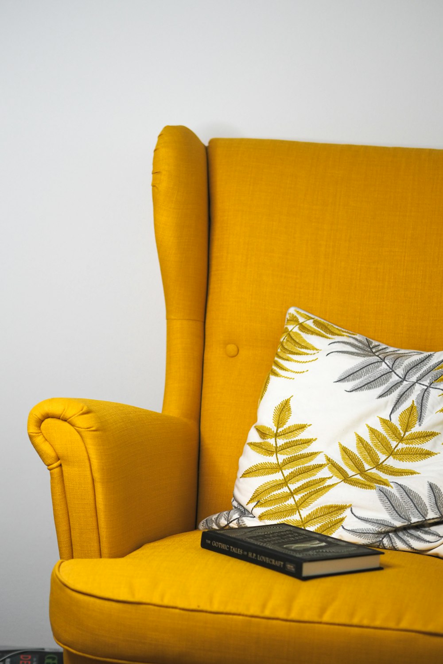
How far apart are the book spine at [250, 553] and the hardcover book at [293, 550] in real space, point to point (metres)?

0.06 meters

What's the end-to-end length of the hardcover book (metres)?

0.22 meters

